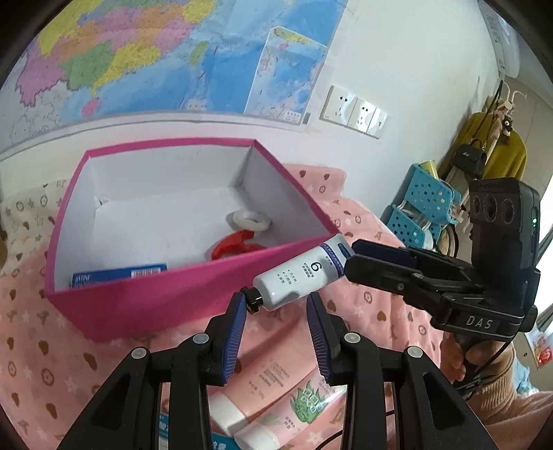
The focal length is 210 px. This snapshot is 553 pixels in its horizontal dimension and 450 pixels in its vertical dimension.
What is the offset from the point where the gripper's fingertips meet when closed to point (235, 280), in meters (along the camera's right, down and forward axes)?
(-0.038, -0.002, 0.055)

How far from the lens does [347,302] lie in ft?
0.97

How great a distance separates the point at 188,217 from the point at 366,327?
1.038ft

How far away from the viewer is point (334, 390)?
0.18 metres

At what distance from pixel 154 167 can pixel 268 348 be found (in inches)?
12.23

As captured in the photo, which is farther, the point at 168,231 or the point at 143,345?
the point at 168,231

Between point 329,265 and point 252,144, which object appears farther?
point 252,144

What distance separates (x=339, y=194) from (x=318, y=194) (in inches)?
3.15

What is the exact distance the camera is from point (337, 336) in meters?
0.08

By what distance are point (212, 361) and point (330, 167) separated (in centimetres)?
55.0

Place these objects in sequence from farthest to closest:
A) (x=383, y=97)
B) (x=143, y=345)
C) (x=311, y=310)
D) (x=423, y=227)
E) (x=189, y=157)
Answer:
(x=423, y=227) → (x=383, y=97) → (x=189, y=157) → (x=143, y=345) → (x=311, y=310)

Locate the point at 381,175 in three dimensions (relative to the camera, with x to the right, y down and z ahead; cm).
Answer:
(37.5, -24.3, 67.7)

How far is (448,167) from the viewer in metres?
0.87

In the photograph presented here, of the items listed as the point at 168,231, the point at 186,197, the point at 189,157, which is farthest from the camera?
the point at 186,197

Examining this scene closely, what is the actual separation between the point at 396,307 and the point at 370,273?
246mm

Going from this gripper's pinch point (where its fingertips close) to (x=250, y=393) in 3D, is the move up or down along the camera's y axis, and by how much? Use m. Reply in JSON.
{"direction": "down", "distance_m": 0.096}

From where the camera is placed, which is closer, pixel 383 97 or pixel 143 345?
pixel 143 345

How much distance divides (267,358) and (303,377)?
4.4 centimetres

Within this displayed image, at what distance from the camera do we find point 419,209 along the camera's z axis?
0.76 metres

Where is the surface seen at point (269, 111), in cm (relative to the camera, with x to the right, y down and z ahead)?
(-1.6, -25.0, 35.1)

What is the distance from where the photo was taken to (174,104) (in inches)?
10.24

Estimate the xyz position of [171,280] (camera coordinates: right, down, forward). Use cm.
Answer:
(-7.7, 2.7, 14.0)

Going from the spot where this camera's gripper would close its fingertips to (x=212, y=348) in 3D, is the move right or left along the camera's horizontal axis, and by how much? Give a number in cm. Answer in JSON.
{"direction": "left", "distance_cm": 2.5}

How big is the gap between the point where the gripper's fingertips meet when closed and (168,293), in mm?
89

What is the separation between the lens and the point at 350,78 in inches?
13.83

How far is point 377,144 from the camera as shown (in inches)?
21.55

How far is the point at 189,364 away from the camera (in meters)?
0.06
